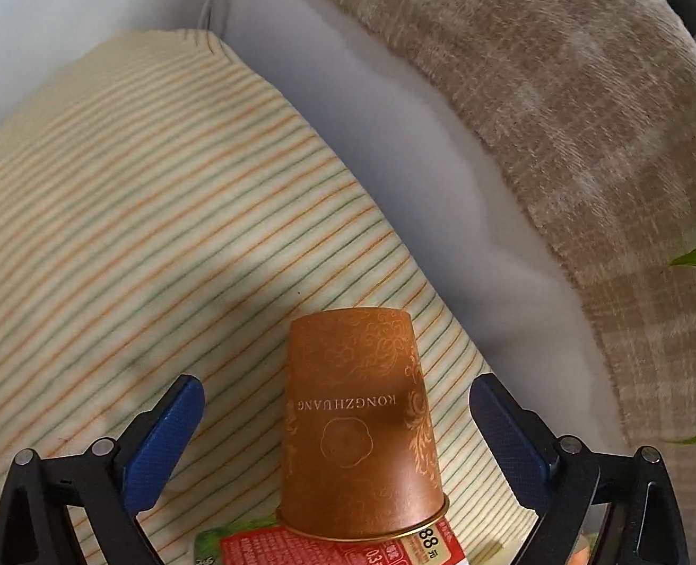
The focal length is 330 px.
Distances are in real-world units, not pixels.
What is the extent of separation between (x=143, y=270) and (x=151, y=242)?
15 millimetres

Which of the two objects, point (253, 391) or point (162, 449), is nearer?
point (162, 449)

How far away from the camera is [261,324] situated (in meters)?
0.16

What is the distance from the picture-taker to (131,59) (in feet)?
0.52

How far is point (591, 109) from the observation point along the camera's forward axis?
0.321 feet

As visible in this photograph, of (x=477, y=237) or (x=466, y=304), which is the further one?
(x=466, y=304)

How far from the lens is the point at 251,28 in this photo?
21.6 centimetres

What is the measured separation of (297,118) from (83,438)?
0.737ft

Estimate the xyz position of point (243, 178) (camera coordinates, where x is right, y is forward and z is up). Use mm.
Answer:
(-58, 169, 58)

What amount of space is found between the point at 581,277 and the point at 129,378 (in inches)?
9.70

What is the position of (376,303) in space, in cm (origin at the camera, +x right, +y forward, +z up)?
(1.6, 18.2, -1.2)

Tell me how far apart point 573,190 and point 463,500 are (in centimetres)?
20.1

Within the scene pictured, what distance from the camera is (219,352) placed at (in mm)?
146

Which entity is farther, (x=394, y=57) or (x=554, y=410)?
(x=554, y=410)

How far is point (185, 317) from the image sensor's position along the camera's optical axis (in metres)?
0.14

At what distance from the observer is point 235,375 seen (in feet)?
0.48

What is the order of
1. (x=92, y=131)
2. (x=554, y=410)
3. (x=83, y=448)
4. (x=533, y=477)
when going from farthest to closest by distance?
(x=554, y=410)
(x=92, y=131)
(x=83, y=448)
(x=533, y=477)

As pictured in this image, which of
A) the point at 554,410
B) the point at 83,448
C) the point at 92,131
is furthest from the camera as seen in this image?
the point at 554,410

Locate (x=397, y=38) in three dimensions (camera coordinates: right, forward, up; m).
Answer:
(0.029, 0.146, 0.139)

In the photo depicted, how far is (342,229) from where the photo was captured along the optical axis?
0.18 meters

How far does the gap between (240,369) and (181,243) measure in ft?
0.23

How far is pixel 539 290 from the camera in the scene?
0.19 m
